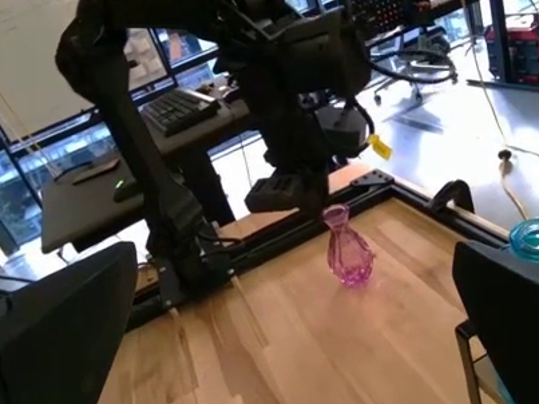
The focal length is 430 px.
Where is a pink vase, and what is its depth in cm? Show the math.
Pixel: (351, 256)
Edges: (328, 254), (361, 238)
Apparent size = sqrt((361 - 328)**2 + (254 - 238)**2) = 37 px
Physical size ~ 5.0 cm
Depth = focal length * physical size / apparent size = 430 * 5.0 / 37 = 58.1 cm
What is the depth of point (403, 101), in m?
3.58
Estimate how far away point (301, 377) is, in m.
0.49
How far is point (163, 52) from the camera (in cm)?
308.9
